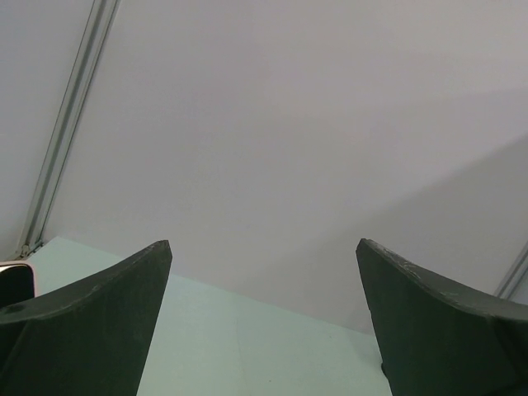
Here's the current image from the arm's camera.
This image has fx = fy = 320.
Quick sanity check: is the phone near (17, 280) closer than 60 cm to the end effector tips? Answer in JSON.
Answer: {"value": true}
